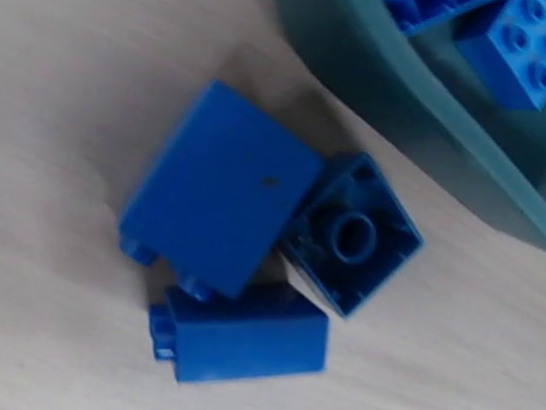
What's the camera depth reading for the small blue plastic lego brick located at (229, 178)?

11.1 centimeters

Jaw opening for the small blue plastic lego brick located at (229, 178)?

3.2 centimeters

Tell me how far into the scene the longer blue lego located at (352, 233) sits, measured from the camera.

13.4 centimeters

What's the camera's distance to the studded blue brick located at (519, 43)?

12.6 centimeters

